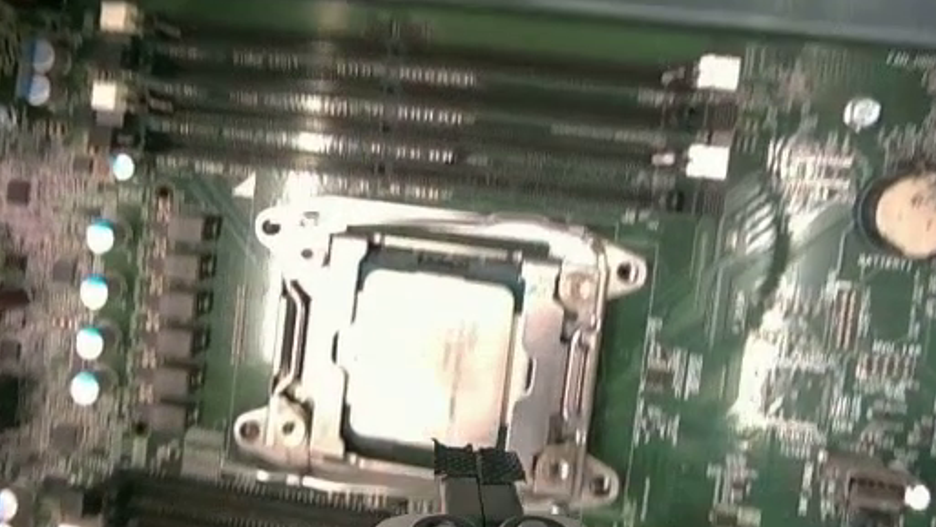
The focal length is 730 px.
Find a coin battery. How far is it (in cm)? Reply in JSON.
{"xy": [918, 214], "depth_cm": 17.4}
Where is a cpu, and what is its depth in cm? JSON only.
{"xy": [426, 360], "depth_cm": 18.5}
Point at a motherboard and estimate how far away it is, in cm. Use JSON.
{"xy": [763, 360], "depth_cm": 18.4}
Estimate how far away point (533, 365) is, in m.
0.183
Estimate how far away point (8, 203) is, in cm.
20.5
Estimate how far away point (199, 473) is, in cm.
20.0
